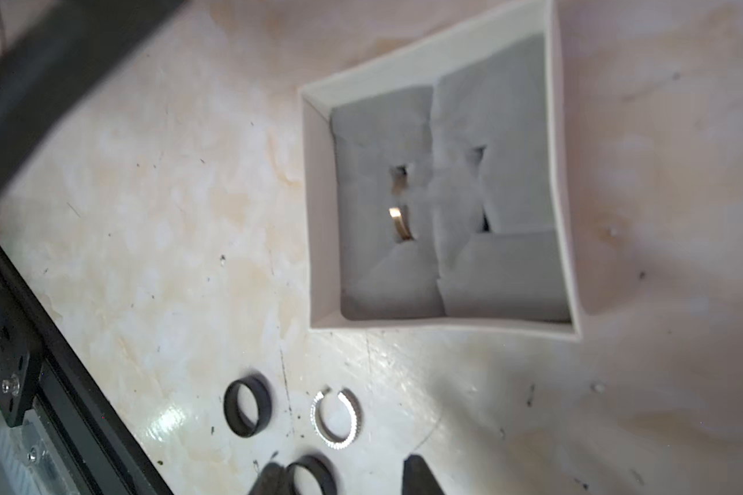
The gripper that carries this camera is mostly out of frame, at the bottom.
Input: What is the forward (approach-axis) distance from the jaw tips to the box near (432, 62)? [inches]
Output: 2.4
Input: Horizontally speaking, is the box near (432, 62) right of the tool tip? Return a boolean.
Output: true
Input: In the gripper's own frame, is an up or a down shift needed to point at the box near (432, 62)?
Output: up
